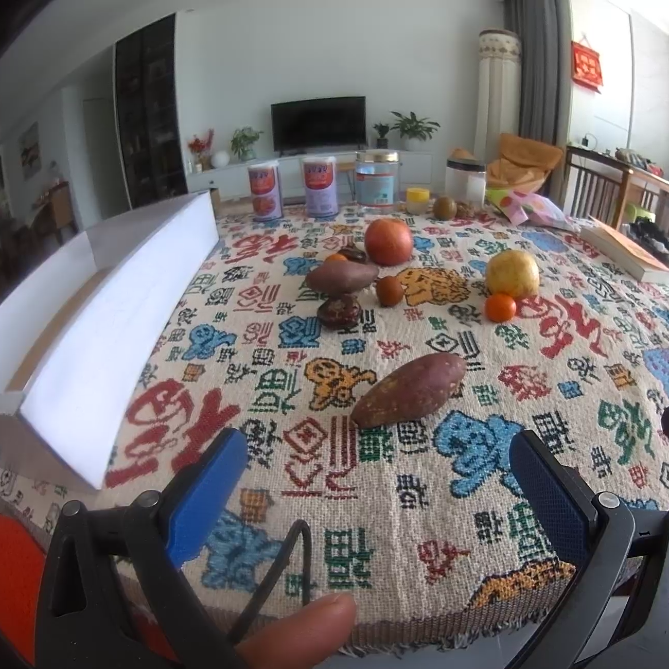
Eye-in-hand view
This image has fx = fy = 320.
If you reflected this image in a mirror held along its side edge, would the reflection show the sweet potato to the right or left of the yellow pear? right
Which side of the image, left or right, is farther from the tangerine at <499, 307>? left
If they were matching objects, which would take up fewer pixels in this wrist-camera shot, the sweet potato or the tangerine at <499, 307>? the tangerine
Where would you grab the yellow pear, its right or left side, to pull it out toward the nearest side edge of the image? right
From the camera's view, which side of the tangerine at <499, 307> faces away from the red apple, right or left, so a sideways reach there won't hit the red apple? right
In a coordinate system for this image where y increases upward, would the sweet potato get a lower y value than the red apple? yes
